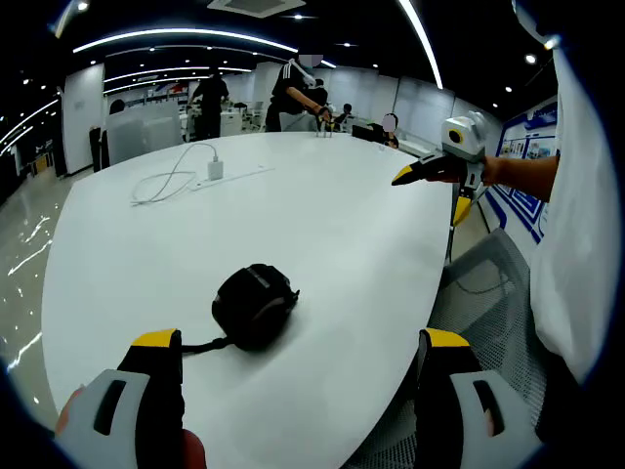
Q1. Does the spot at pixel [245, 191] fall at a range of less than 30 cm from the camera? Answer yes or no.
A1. no

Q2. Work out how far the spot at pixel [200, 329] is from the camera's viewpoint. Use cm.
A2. Roughly 20.9 cm.

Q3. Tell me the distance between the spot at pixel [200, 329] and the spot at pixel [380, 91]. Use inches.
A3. I get 264.9 in.

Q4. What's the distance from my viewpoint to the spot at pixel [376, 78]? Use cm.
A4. It's about 457.0 cm away.

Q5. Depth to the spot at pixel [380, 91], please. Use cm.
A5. Looks like 473.1 cm.

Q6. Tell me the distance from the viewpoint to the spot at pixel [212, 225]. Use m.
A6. Estimated at 0.375 m.

